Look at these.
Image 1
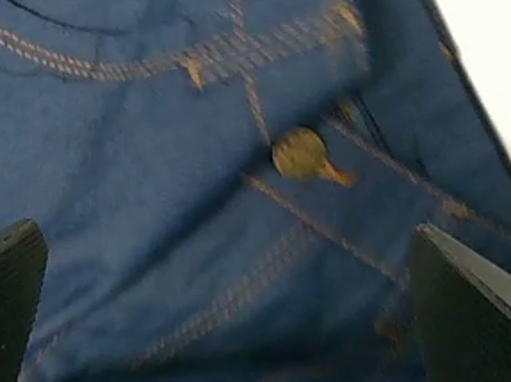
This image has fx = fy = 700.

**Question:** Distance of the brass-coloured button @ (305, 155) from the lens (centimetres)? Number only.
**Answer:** 28.1

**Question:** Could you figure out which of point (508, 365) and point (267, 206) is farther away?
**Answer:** point (267, 206)

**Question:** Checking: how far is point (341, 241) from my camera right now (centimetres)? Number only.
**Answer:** 29.0

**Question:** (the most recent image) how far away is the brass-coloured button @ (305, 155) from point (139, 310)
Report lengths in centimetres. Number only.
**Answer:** 9.6

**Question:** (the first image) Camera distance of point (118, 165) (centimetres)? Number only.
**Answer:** 28.9

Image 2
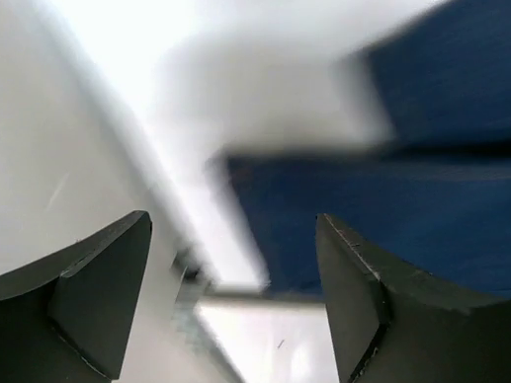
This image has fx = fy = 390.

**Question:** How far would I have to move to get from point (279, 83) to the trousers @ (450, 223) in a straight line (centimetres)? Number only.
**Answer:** 14.1

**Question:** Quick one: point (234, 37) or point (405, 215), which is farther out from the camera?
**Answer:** point (405, 215)

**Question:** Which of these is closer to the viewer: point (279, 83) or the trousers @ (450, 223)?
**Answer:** point (279, 83)

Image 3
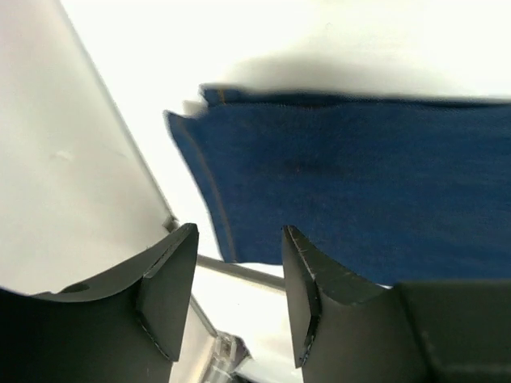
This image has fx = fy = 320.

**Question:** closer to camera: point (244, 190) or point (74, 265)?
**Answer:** point (244, 190)

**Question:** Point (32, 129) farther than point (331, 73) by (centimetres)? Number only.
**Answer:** 8.3

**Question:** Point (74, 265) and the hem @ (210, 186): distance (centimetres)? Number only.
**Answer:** 16.6

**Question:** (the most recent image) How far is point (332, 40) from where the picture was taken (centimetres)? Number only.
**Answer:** 13.9

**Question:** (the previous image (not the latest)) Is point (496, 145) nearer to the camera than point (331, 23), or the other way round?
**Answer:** point (331, 23)

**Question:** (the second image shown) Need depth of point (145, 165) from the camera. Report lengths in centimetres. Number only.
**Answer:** 26.1

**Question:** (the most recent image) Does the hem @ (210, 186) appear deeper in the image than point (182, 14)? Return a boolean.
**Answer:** True

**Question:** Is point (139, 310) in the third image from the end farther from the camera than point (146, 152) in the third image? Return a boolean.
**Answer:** True

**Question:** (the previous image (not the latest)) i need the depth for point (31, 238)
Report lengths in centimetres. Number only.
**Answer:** 26.1

